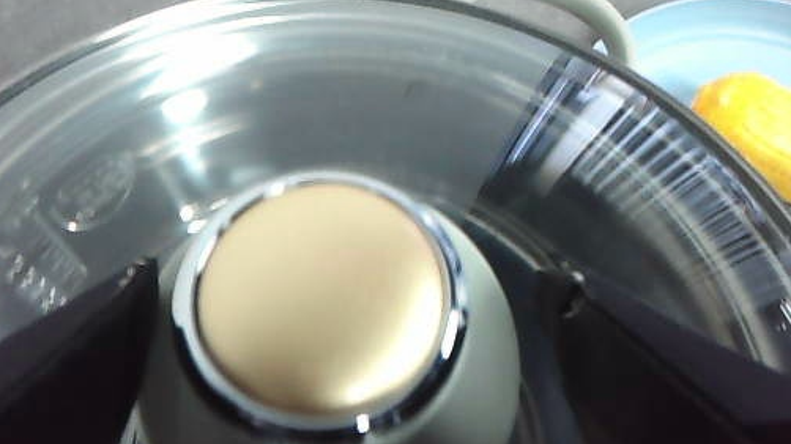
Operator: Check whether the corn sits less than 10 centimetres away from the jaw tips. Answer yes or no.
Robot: no
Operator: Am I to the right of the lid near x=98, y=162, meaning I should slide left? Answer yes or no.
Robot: yes
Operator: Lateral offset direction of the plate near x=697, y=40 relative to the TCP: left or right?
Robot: right
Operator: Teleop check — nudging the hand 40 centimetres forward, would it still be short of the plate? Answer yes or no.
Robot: no
